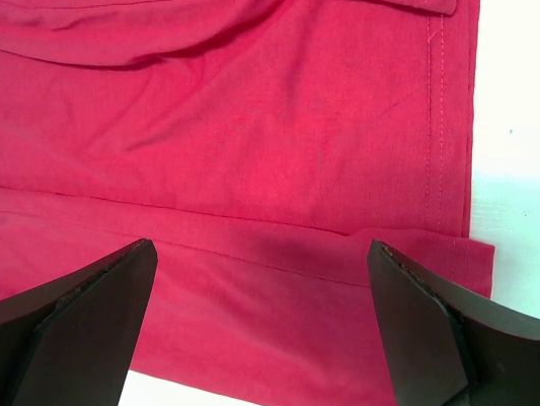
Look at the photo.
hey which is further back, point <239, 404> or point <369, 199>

Point <239, 404>

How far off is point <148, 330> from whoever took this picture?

Approximately 28.7 cm

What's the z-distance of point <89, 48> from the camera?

Approximately 25.9 cm

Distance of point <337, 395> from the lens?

Approximately 25.1 cm

